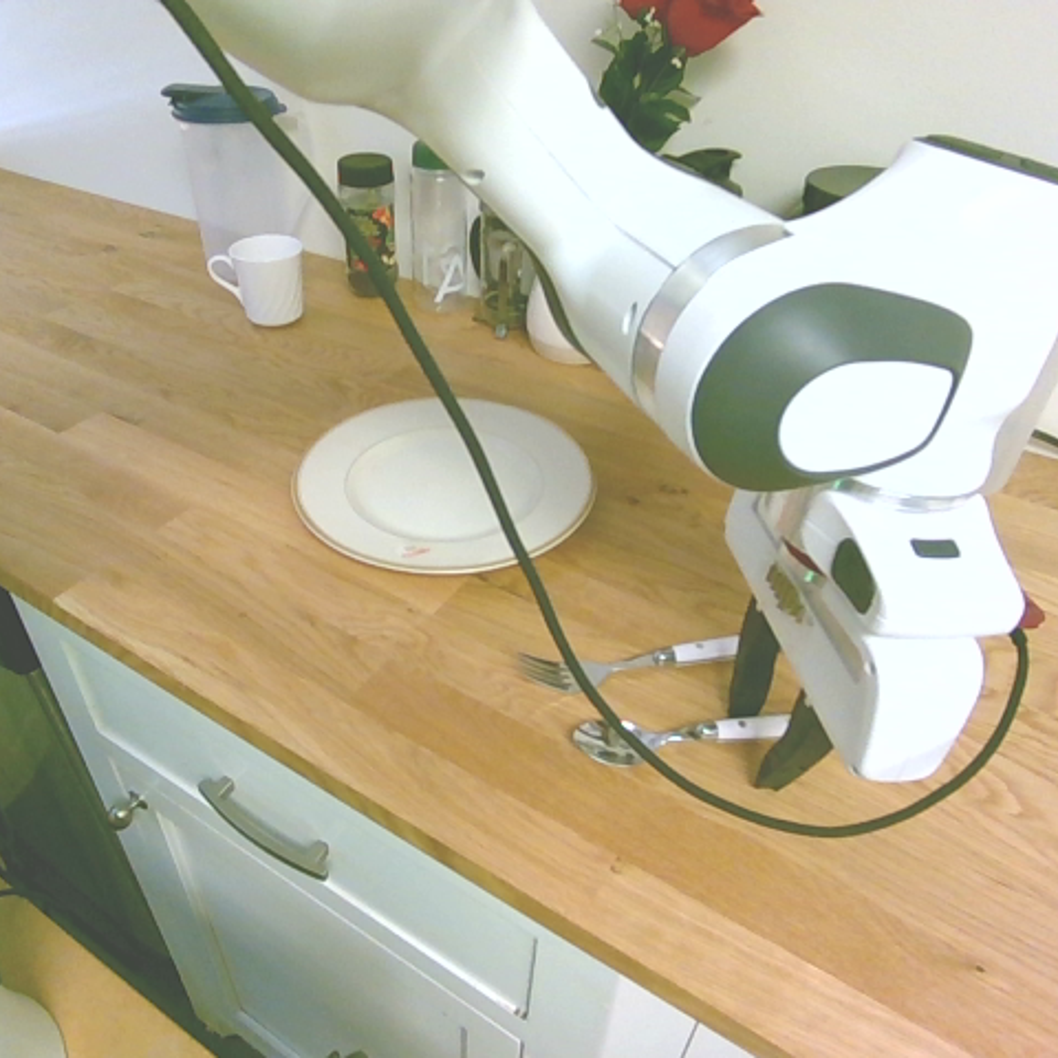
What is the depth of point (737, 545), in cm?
52.7
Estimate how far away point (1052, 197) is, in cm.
30.4
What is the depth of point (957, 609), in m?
0.353
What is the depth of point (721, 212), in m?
0.346
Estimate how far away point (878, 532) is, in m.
0.373
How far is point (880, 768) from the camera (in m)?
0.385
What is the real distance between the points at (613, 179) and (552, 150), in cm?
3.6
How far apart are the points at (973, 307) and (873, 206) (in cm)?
5.2
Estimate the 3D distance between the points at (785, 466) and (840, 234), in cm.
8.4
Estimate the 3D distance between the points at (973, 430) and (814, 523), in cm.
7.3
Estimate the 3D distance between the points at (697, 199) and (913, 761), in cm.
26.0
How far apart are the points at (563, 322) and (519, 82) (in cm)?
11.8
